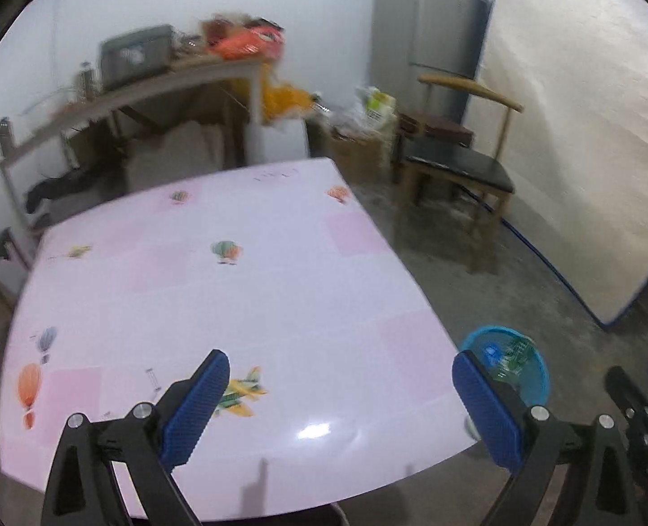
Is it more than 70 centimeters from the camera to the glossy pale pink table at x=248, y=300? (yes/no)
no
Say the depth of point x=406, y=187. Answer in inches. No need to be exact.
36 inches
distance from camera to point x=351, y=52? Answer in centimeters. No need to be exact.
162 centimeters
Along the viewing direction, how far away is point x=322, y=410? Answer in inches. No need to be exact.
8 inches
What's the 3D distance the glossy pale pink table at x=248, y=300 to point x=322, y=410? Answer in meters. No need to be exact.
0.14 meters
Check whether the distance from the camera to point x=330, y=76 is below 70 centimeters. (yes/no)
no
